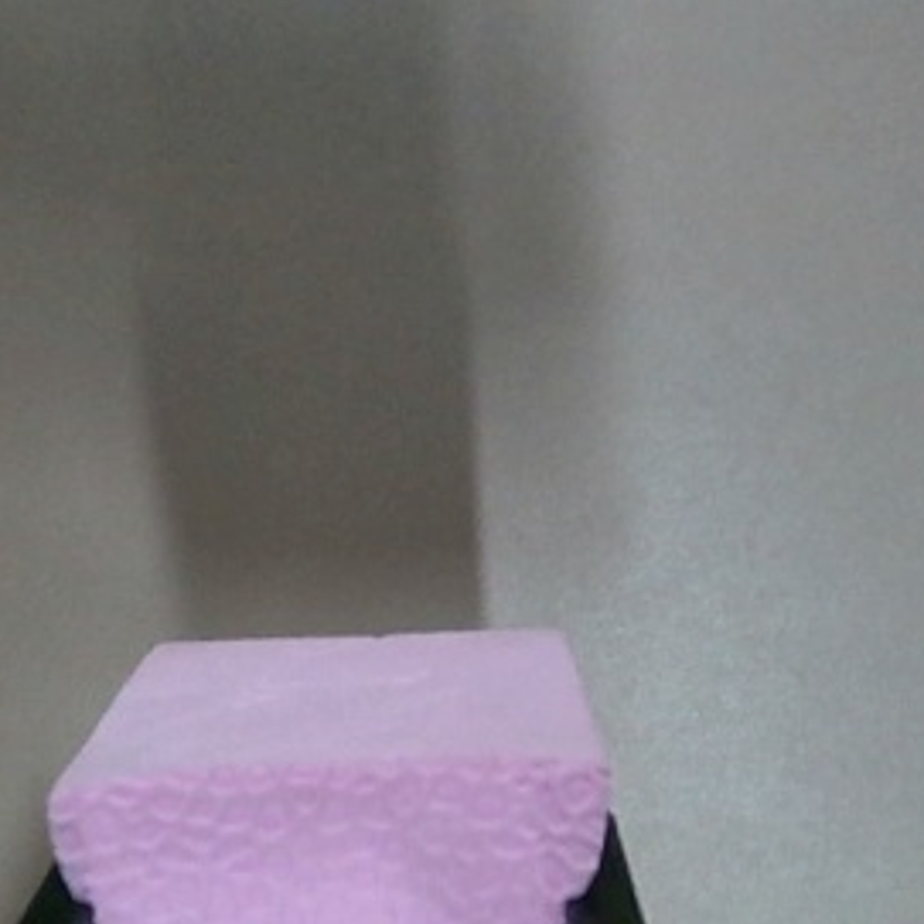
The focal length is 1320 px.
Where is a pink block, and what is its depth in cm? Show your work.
Position in the image: (325, 840)
Endpoints: (97, 915), (560, 915)
Size in pixels = 560 - 97 = 463 px
Real size ~ 4.7 cm
Depth = focal length * real size / size in pixels = 1320 * 4.7 / 463 = 13.4 cm
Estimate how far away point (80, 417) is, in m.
0.280
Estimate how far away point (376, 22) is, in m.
0.271
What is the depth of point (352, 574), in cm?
28.0
